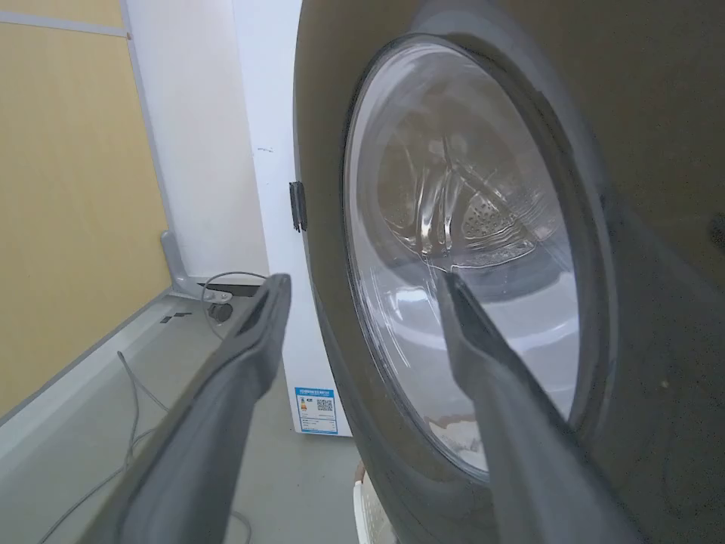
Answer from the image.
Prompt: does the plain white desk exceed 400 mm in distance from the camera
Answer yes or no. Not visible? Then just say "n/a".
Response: n/a

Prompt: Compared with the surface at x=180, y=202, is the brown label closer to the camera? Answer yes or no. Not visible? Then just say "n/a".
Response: n/a

